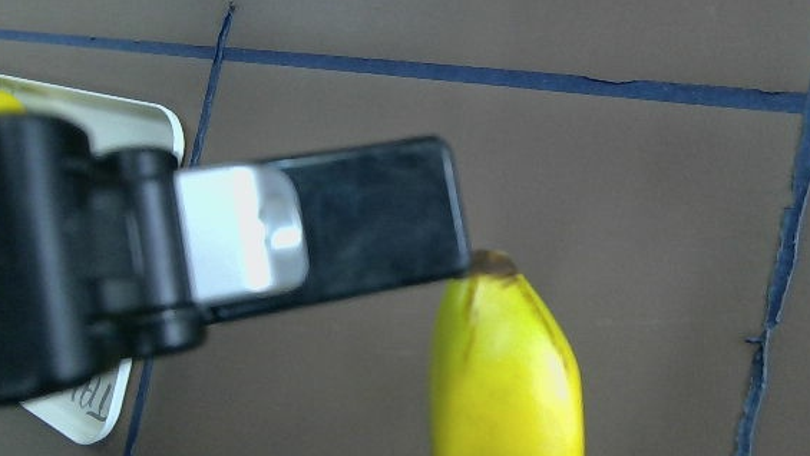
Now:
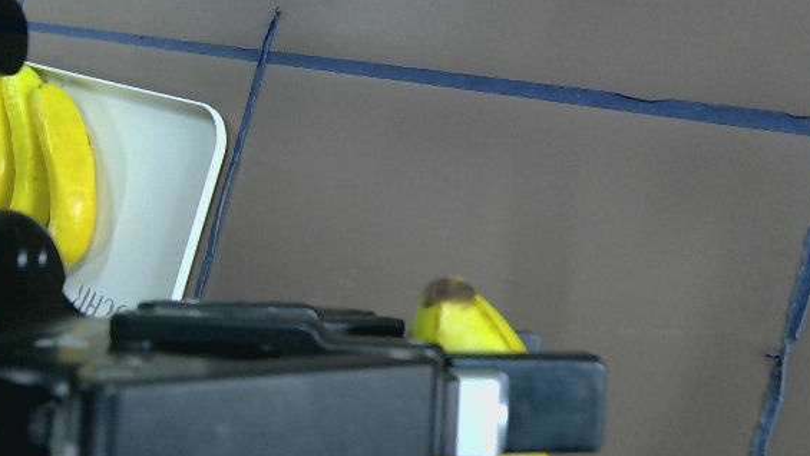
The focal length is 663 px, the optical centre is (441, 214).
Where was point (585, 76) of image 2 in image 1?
[550, 60]
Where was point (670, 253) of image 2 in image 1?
[644, 239]
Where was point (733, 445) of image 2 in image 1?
[716, 435]
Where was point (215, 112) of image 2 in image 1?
[171, 113]
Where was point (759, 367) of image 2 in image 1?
[740, 354]
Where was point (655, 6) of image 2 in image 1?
out of view
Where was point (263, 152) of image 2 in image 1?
[222, 153]
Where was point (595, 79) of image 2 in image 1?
[561, 63]
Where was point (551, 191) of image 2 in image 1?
[520, 181]
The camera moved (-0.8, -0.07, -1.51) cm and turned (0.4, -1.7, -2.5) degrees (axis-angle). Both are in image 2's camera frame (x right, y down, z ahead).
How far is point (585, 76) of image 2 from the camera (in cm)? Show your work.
Same point in image 1: (550, 60)
Lens distortion: small
Corrected for the turn = (550, 60) rotated by (-0.4, 1.7, 2.5) degrees = (577, 69)
Disparity in x = 577 - 585 = -8 px, too small to triangulate
Estimated depth ≈ 37.9 cm
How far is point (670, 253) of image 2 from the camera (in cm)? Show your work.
Same point in image 1: (644, 239)
Lens distortion: small
Corrected for the turn = (644, 239) rotated by (-0.4, 1.7, 2.5) degrees = (664, 253)
Disparity in x = 664 - 670 = -6 px, too small to triangulate
Estimated depth ≈ 34.2 cm
